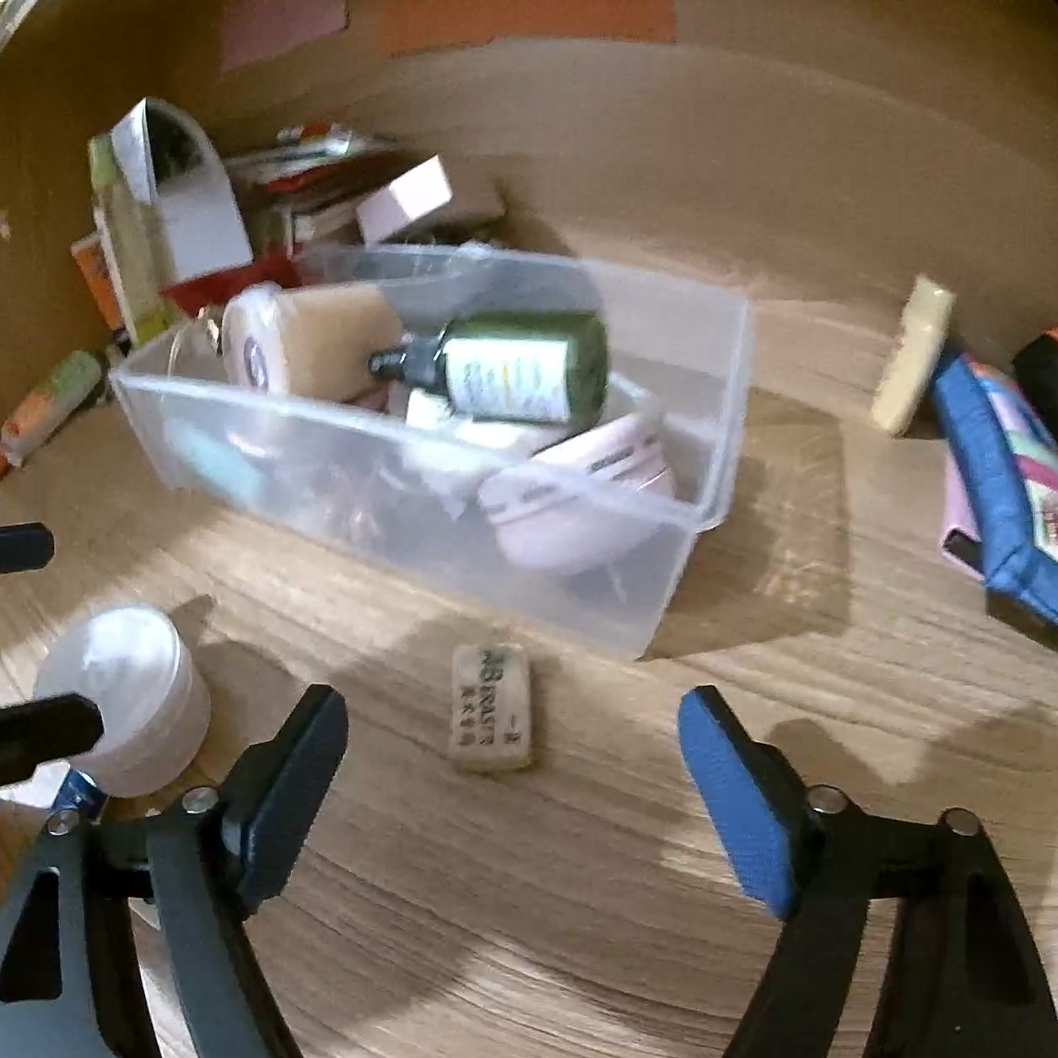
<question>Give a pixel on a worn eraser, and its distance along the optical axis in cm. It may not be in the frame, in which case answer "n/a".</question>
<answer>(490,705), 15 cm</answer>
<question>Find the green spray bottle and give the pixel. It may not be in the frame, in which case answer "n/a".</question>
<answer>(520,368)</answer>
